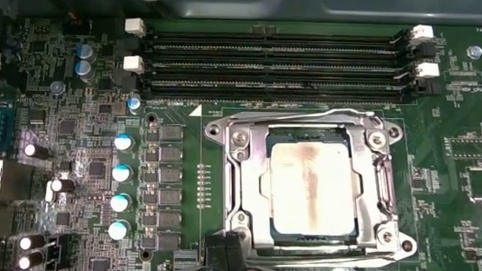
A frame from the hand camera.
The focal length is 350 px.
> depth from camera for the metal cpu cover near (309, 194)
The camera is 16.3 cm from the metal cpu cover near (309, 194).
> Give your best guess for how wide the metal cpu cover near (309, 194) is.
Around 8.4 cm, I'd say.
